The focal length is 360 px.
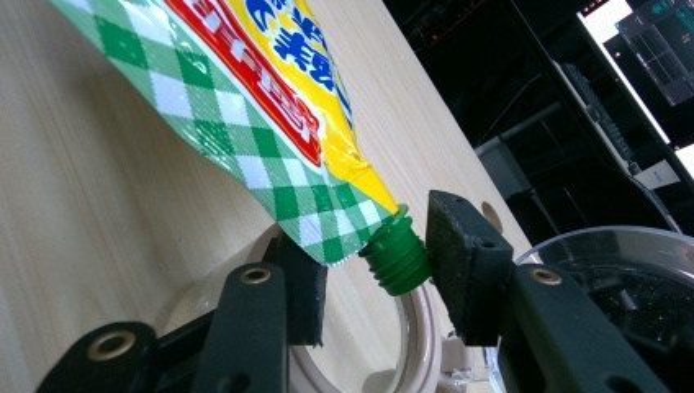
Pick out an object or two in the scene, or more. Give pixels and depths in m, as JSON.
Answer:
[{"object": "green screw cap", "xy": [398, 256], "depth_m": 0.095}]

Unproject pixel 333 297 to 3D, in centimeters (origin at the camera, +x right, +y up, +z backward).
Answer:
(-0.9, -6.6, -23.3)

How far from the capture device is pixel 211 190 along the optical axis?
0.21 meters

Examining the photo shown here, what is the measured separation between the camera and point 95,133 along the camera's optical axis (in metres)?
0.18

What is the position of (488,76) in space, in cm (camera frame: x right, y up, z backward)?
(72.0, 60.7, -179.1)

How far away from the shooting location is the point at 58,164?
0.16 m

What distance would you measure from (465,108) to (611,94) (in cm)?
64.8

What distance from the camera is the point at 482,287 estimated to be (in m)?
0.08

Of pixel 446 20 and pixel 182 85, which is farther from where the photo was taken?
pixel 446 20

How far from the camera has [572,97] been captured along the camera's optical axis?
43.37 inches

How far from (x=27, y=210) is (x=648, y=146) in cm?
190.5

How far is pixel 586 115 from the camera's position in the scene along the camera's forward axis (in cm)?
108.6

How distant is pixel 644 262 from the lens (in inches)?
4.78

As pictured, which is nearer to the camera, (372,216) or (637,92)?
(372,216)

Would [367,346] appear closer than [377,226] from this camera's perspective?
No

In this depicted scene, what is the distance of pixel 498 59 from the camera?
1.74 metres

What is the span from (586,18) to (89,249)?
5.880 feet

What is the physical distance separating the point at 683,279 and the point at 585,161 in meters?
1.81
